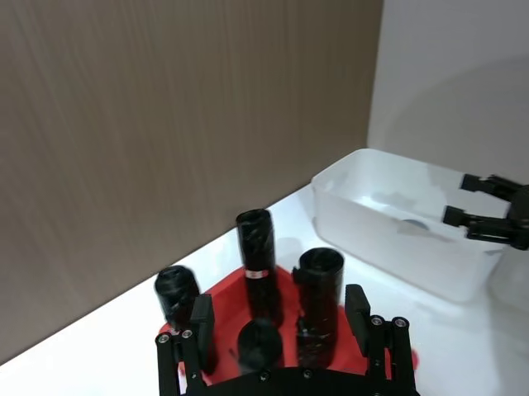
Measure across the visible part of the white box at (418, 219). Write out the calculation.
Actual size ~ 29.5 cm
Opposite edges: (319, 173), (499, 257)
Size in the image = sqrt((499 - 319)**2 + (257 - 173)**2) = 199 px
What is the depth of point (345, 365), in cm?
40.2
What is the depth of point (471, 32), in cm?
64.6
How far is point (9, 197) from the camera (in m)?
0.378
